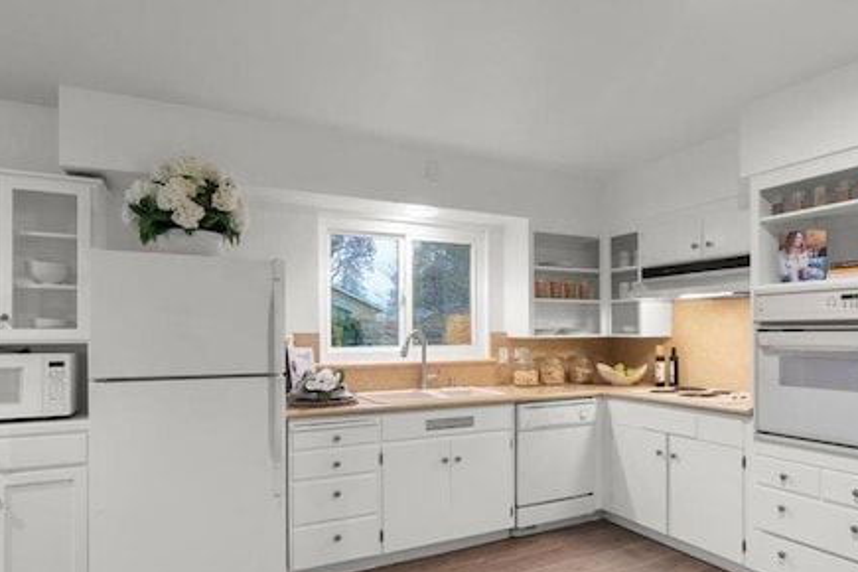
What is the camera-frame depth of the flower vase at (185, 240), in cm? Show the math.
Edges: (147, 242), (225, 247)
Real size across the view ≈ 36.5 cm
Apparent size = √((225 - 147)² + (247 - 242)²) = 78 px
Focal length ≈ 600 px
Depth = focal length · real size / apparent size = 600 · 36.5 / 78 = 280.8 cm
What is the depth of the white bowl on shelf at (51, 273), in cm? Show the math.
Edges: (28, 269), (70, 273)
Real size across the view ≈ 19.9 cm
Apparent size = √((70 - 28)² + (273 - 269)²) = 42 px
Depth = focal length · real size / apparent size = 600 · 19.9 / 42 = 284.3 cm
